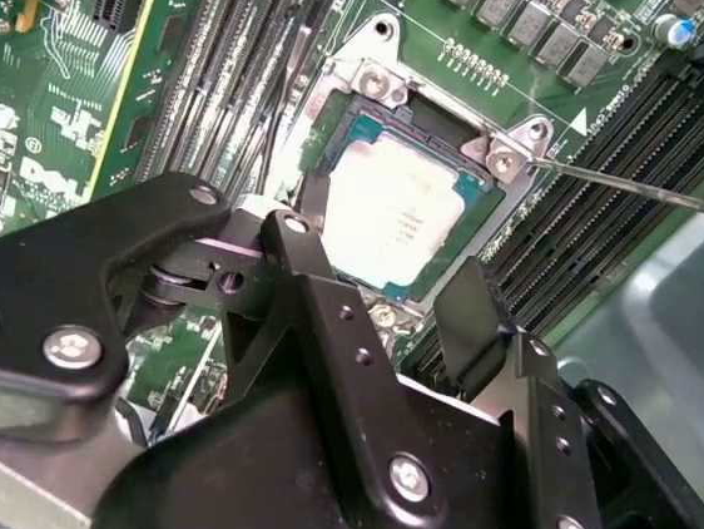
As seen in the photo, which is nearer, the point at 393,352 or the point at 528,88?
the point at 528,88

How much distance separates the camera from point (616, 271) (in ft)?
0.581

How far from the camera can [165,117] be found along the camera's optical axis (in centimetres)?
15.5

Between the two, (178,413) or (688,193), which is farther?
(178,413)

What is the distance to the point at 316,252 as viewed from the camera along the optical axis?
10.5cm

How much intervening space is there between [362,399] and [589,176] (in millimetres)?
94

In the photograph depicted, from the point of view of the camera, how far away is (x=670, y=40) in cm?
13.2

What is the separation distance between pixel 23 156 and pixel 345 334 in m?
0.148

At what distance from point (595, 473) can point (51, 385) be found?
3.97 inches

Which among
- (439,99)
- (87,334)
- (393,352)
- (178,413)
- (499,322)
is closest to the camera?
(87,334)

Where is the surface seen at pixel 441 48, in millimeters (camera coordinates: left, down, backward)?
(-26, -62, -144)

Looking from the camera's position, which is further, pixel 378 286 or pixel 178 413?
pixel 178 413

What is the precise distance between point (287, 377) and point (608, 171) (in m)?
0.131

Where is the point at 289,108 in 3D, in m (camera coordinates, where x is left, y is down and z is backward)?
(0.019, -0.048, -0.153)

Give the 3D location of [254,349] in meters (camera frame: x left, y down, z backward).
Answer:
(0.020, 0.017, -0.100)

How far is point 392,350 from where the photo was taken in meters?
0.202

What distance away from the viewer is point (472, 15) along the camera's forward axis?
138 mm

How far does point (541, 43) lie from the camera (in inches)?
5.42

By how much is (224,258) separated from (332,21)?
81 mm

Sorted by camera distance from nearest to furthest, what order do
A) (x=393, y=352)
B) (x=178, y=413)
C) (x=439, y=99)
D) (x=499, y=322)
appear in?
(x=499, y=322), (x=439, y=99), (x=393, y=352), (x=178, y=413)

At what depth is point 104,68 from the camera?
0.496 feet

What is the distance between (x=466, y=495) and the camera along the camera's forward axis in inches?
2.81

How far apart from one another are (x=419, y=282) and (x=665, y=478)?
0.337 feet
